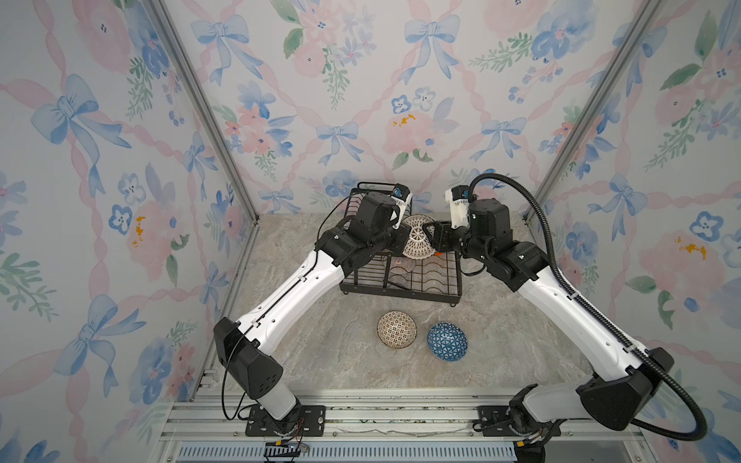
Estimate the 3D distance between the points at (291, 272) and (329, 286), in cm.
60.1
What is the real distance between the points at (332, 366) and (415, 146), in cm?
77.7
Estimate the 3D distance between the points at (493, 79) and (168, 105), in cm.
91.4
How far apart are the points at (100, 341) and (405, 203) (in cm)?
66.5
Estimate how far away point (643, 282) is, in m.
0.734
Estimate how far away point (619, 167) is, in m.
0.820
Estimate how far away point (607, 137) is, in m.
0.875
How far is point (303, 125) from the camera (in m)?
0.961
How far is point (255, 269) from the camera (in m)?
1.064
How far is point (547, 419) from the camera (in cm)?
62.0
